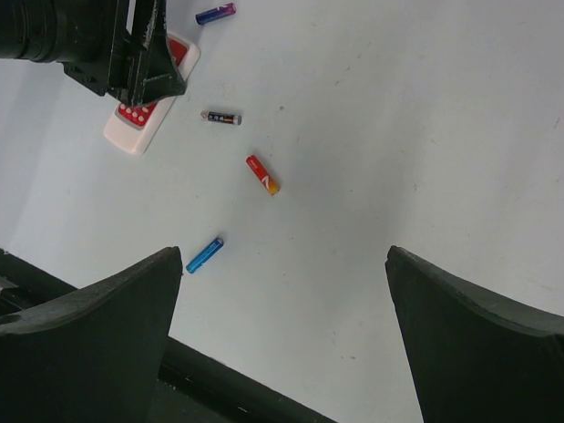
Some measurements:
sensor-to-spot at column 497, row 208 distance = 27.5 cm
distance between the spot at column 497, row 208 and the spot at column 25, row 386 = 30.4 cm
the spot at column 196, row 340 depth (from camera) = 34.2 cm
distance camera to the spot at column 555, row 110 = 27.1 cm
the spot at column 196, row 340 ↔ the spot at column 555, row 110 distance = 36.4 cm
